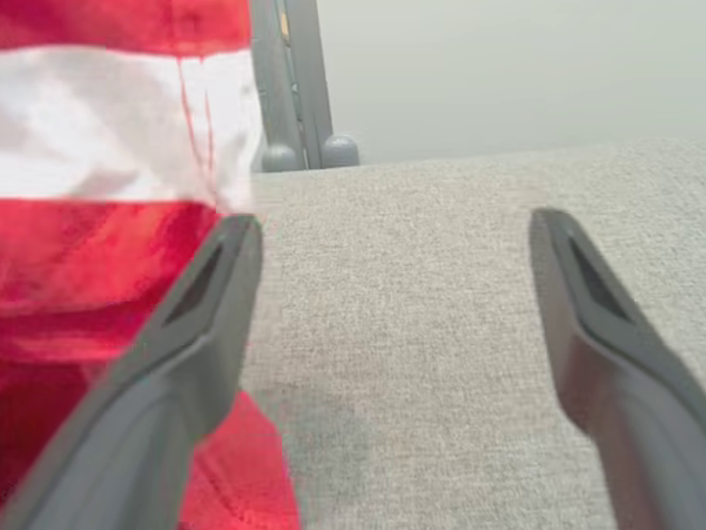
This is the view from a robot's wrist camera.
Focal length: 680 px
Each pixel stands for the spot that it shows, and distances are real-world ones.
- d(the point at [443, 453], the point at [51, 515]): 18.5 cm.
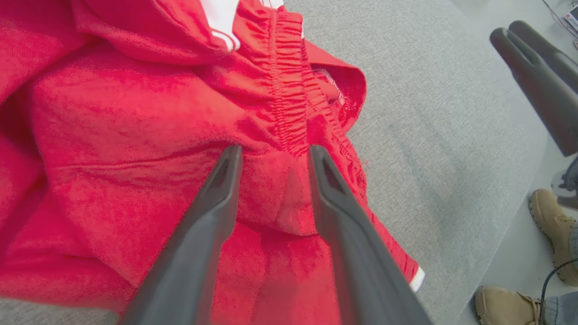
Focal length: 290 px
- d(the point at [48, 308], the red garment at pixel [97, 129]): 8.7 cm.
